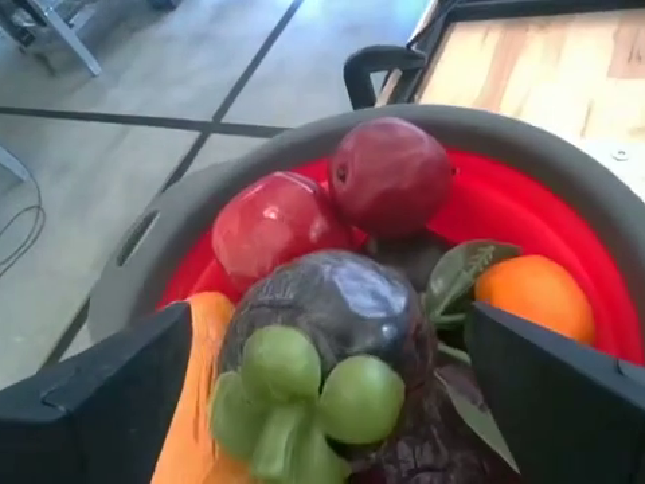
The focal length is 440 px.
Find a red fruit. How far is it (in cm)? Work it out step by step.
Location: (391, 170)
Opposite edges: (341, 142), (435, 212)
Apparent size = sqrt((435 - 341)**2 + (212 - 142)**2) = 117 px
Physical size ~ 4.2 cm
Distance from the camera = focal length * physical size / apparent size = 440 * 4.2 / 117 = 15.8 cm
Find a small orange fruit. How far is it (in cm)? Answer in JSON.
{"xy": [526, 287], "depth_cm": 12.9}
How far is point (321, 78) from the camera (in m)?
1.889
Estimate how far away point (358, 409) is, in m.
0.091
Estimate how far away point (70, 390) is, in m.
0.061
